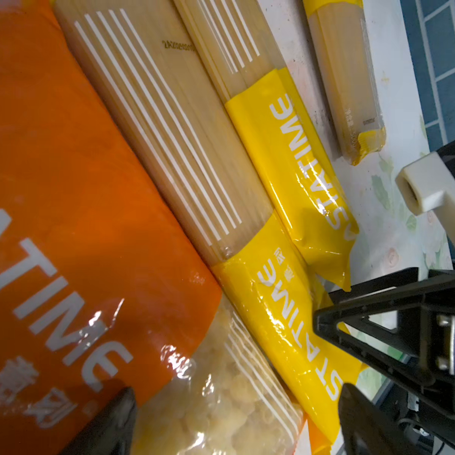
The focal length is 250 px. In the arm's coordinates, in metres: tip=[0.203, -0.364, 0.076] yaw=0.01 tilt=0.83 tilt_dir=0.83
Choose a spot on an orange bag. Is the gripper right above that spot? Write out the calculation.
Orange bag: at (52, 292)
Where the gripper would land: (200, 376)
Offset right in the image ≈ -0.056 m
Offset up in the image ≈ 0.037 m
Image right, in the arm's axes = (cos(yaw), sin(yaw)) = (cos(0.01), sin(0.01)) = (1.000, 0.010)
Image up, in the arm's axes = (-sin(yaw), cos(yaw)) = (-0.010, 1.000)
Move = offset right · image right + offset up · image up = -0.056 · (1.000, 0.010) + 0.037 · (-0.010, 1.000) = (-0.056, 0.036) m
Goal = tip + move = (0.203, -0.364) + (-0.056, 0.036) = (0.147, -0.328) m
Distance to move = √((-0.056)² + 0.036²) = 0.067 m
Lined up (within 0.02 m)? 0.067 ≥ 0.02, so no
